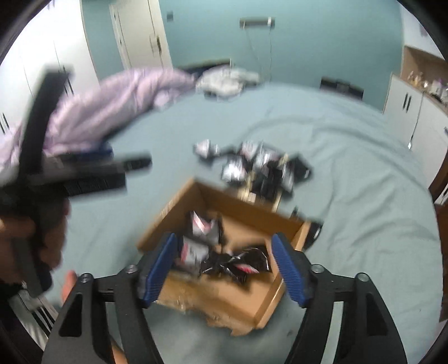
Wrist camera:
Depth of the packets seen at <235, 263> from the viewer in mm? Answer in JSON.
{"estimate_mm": 213}

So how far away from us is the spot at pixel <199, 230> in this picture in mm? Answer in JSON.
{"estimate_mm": 242}

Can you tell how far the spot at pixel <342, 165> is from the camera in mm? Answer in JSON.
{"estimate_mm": 332}

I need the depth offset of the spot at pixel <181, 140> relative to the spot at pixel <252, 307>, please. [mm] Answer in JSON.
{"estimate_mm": 270}

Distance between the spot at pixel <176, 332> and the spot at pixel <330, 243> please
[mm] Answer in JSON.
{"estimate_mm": 272}

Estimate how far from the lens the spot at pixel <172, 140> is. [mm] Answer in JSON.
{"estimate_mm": 475}

